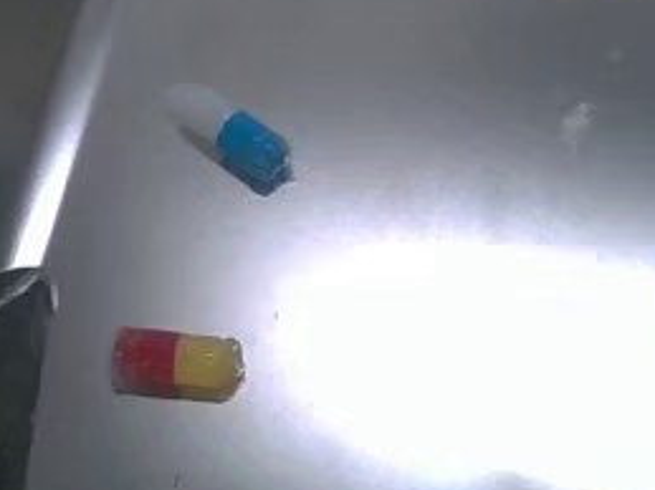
> Find the depth of the red-yellow capsule @ (178, 359).
Around 6.0 inches.
> Find the depth of the blue-white capsule @ (231, 137).
Around 6.5 inches.
> Find the depth of the point at (400, 173).
Around 6.6 inches.
> Find the depth of the point at (383, 468).
Around 5.8 inches.
> Find the depth of the point at (46, 104).
Around 6.9 inches.
> Find the depth of the point at (213, 36).
Around 7.1 inches.
> Taking 10 inches as the threshold, is the point at (373, 316) beyond it from the camera? Return a boolean.
False
